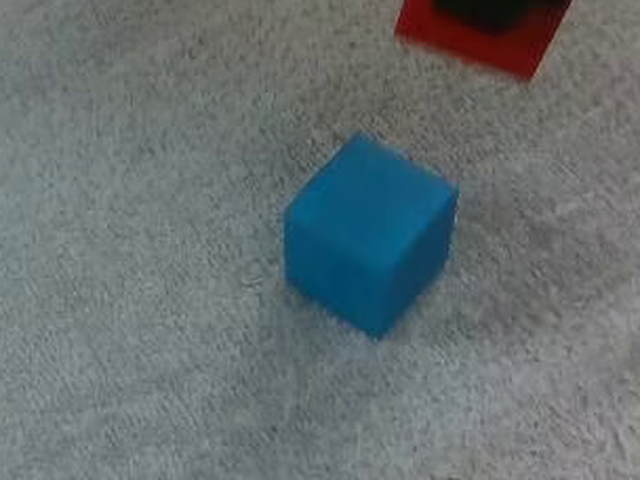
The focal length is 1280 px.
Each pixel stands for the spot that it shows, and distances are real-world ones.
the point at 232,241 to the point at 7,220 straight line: 7.1 centimetres
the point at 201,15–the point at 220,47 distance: 1.5 centimetres
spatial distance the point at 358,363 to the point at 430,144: 8.0 centimetres
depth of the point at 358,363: 37.1 centimetres
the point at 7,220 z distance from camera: 39.7 centimetres
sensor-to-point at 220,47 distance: 43.2 centimetres
